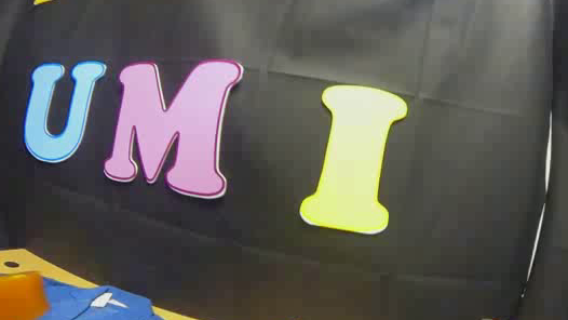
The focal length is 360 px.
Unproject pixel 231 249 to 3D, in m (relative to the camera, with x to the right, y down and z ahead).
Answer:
(-0.118, 0.207, 0.706)

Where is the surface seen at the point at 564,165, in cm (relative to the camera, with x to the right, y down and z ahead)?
(57.1, 0.7, 54.3)

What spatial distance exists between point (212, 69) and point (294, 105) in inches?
8.84

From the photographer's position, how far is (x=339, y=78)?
27.82 inches

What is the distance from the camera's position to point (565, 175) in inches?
21.05

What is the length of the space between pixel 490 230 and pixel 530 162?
0.194m

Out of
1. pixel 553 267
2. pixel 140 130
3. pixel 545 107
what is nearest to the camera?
pixel 553 267

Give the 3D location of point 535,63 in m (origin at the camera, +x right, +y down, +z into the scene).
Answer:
(0.565, -0.275, 0.624)

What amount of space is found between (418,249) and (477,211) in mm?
152

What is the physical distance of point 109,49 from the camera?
84.7 centimetres

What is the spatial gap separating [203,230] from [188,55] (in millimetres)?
456

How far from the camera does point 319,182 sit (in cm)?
68.2

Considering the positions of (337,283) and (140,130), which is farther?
(140,130)

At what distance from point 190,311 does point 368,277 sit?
0.434m

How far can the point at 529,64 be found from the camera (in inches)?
24.65

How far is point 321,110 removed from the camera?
702 mm

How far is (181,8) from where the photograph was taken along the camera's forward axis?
2.677ft

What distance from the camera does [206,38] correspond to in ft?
2.584

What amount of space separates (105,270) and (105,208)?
188 millimetres

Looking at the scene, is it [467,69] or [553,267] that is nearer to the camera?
[553,267]

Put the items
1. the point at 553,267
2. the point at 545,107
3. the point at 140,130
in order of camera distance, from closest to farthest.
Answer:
the point at 553,267 → the point at 545,107 → the point at 140,130

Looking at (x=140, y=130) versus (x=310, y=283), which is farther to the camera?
(x=140, y=130)

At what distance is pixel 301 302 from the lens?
2.175 feet
